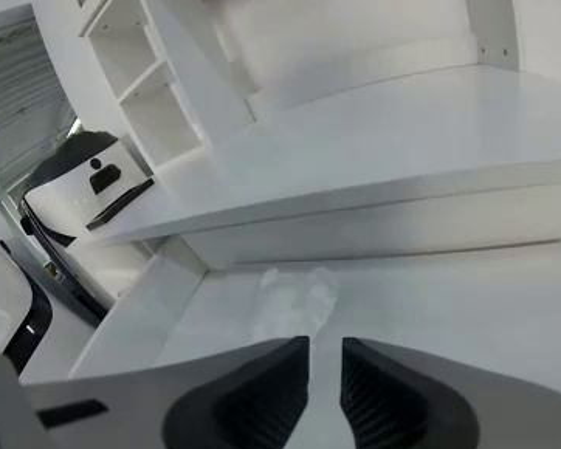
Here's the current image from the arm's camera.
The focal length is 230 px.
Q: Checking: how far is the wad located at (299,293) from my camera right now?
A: Estimated at 9.6 inches.
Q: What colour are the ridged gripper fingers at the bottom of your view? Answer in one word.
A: Black
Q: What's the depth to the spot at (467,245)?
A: That's 6.9 inches.
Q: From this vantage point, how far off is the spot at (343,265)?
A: Its depth is about 9.7 inches.
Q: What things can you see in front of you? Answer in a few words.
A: Shelves, a crumpled translucent item, gripper fingers, robot-like equipment.
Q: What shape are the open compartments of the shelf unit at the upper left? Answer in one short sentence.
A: The compartments are rectangular.
